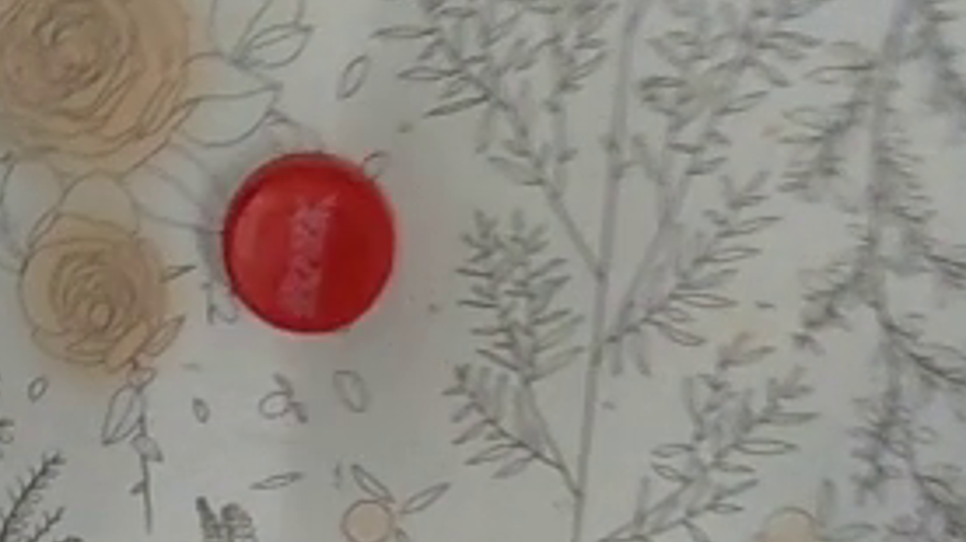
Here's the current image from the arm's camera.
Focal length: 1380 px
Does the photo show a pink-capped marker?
No.

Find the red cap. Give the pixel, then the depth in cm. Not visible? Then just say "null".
x=309, y=243, 22.9 cm

